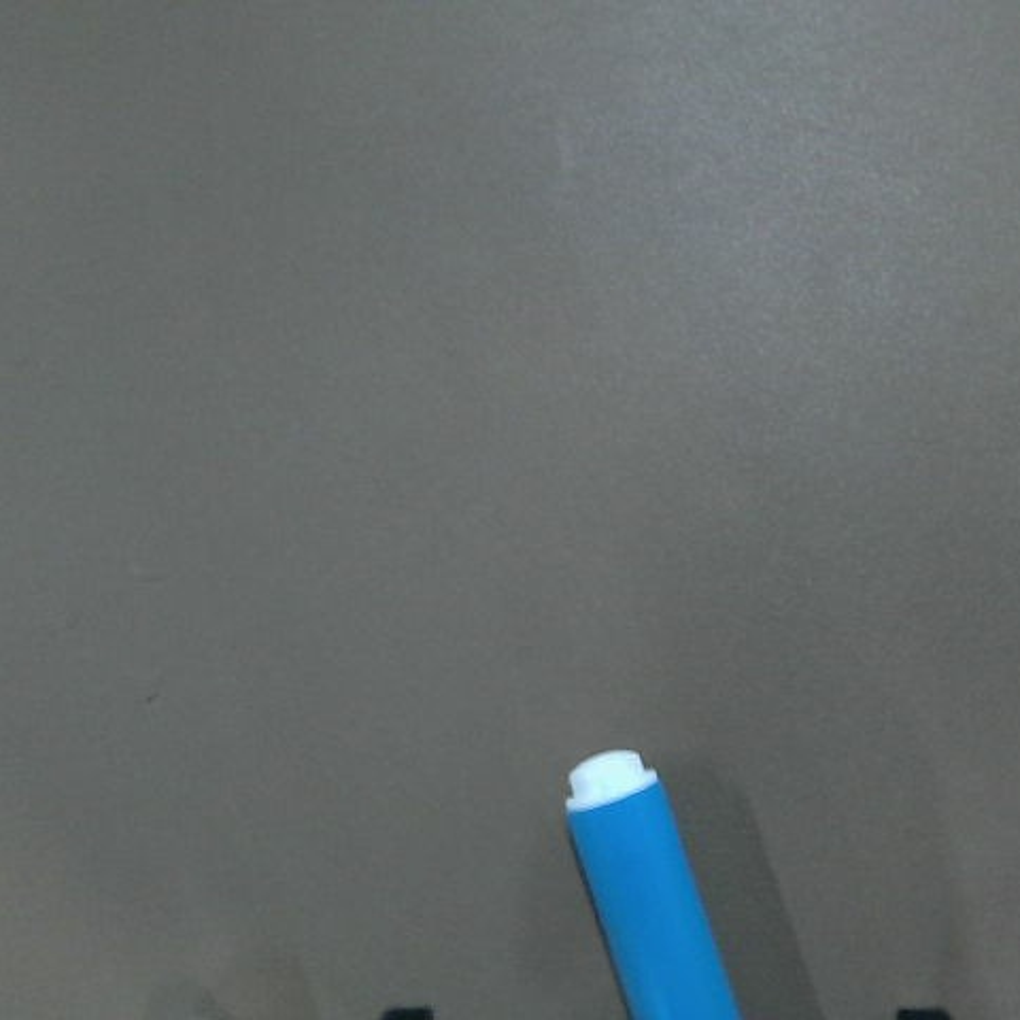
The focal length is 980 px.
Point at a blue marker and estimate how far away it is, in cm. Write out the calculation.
Pixel: (621, 819)
Endpoints: (598, 910), (691, 879)
Apparent size = √((691 − 598)² + (910 − 879)²) = 98 px
Real size ≈ 1.5 cm
Depth = focal length × real size / apparent size = 980 × 1.5 / 98 = 15.0 cm
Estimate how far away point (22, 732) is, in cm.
18.2
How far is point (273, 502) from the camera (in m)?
0.182
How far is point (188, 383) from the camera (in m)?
0.188
